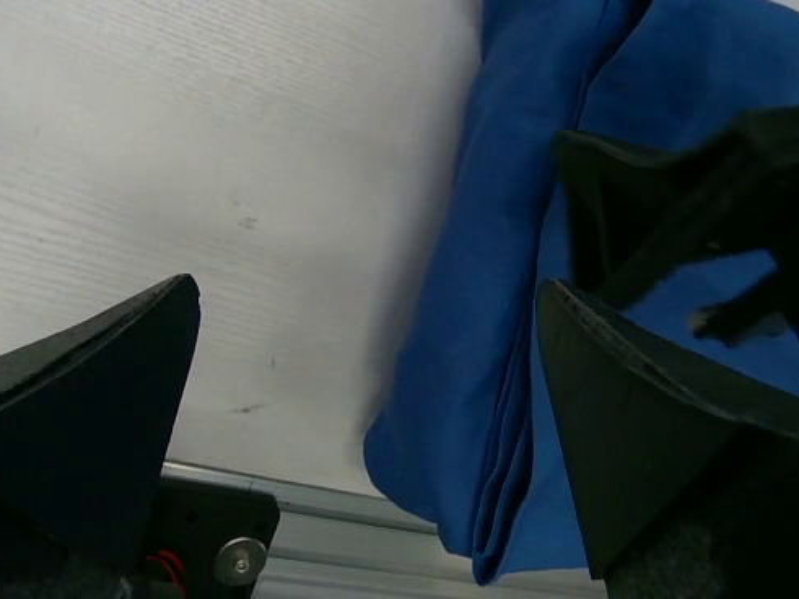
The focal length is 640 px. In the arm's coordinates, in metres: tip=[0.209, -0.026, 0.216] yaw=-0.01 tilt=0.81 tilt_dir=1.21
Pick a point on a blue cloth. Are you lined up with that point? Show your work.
Blue cloth: at (601, 41)
Spot straight below the gripper: (257, 198)
Gap right in the picture ≈ 0.139 m
Gap up in the picture ≈ 0.076 m
Picture right, in the arm's axes = (cos(yaw), sin(yaw)) = (cos(-0.01), sin(-0.01)) = (1.000, -0.010)
Picture up, in the arm's axes = (-sin(yaw), cos(yaw)) = (0.010, 1.000)
Move = gap right × picture right + gap up × picture up = 0.139 × (1.000, -0.010) + 0.076 × (0.010, 1.000) = (0.140, 0.075) m
Target = tip + move = (0.209, -0.026) + (0.140, 0.075) = (0.349, 0.049) m
Distance to move = √(0.140² + 0.075²) = 0.159 m
Lined up (within 0.02 m)? 0.159 ≥ 0.02, so no
